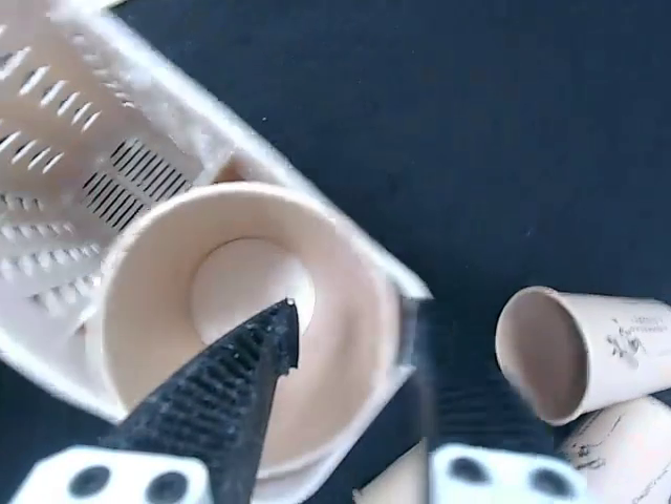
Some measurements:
the spot at column 491, row 55 z distance from camera: 29.8cm
the spot at column 501, row 289 camera depth: 31.0cm
estimated depth of the spot at column 404, row 240: 29.6cm
camera range to the spot at column 553, row 261: 31.5cm
camera-to-spot at column 519, row 207 distance: 30.8cm
3D dist the spot at column 553, row 261 to the spot at column 501, row 289: 4.0cm
